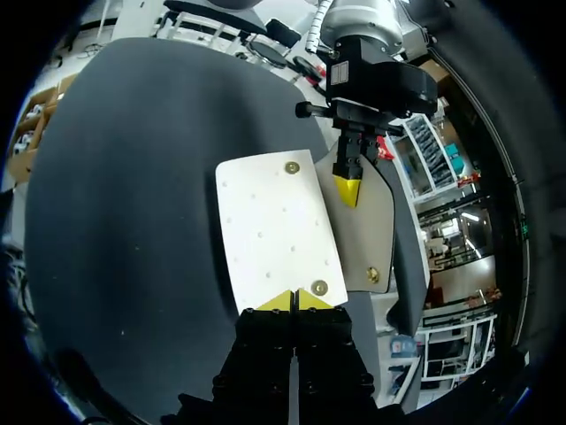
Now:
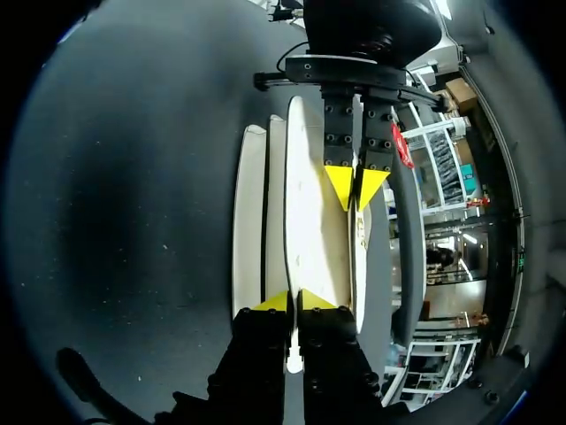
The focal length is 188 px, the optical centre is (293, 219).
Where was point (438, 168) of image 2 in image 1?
[423, 154]
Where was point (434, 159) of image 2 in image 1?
[418, 146]
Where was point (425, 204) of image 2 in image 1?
[417, 191]
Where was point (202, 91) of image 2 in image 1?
[149, 153]
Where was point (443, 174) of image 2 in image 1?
[429, 159]
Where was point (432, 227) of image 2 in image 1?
[432, 212]
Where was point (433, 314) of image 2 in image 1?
[448, 299]
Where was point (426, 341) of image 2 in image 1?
[442, 326]
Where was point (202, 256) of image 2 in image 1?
[157, 257]
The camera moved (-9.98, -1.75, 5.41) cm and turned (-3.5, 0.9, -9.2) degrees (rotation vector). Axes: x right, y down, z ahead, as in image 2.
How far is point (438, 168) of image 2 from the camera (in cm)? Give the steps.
Match in image 1: (423, 154)
Lens distortion: too large to triangulate
Estimated depth ≈ 192.9 cm
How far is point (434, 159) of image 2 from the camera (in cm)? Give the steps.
Match in image 1: (418, 146)
Lens distortion: too large to triangulate
Estimated depth ≈ 195.5 cm
